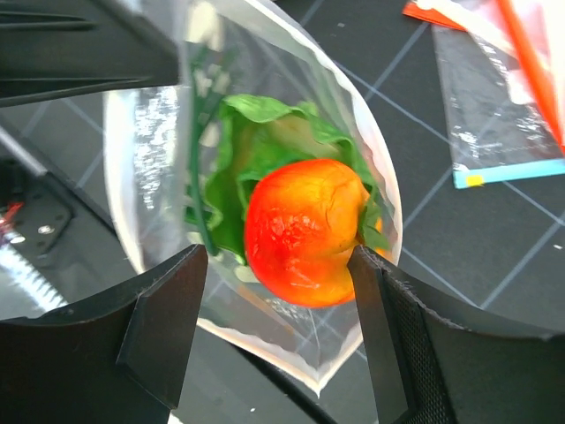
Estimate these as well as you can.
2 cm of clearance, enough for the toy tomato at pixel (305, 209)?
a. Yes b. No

b.

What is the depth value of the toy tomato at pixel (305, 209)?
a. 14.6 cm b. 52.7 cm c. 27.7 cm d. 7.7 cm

a.

